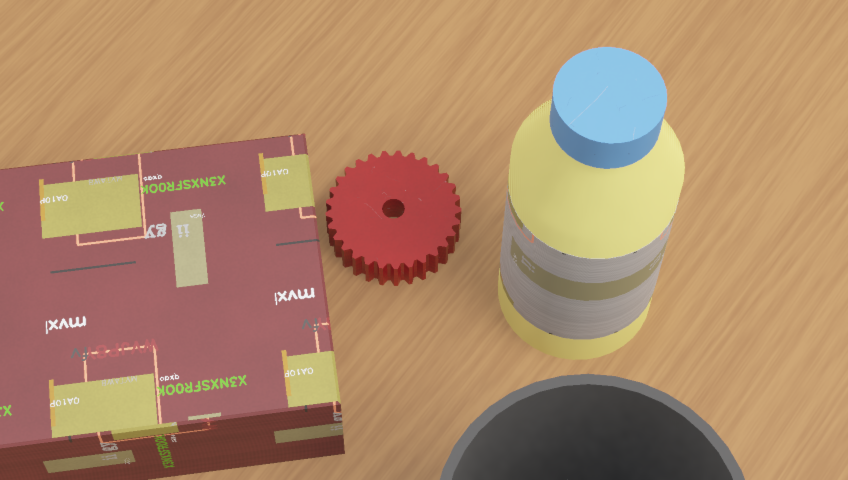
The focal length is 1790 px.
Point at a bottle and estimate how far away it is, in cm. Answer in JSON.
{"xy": [589, 207], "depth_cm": 48.4}
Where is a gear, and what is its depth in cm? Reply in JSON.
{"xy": [388, 237], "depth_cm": 56.7}
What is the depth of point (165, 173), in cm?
54.5
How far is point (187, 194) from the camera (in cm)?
54.1
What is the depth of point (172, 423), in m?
0.51
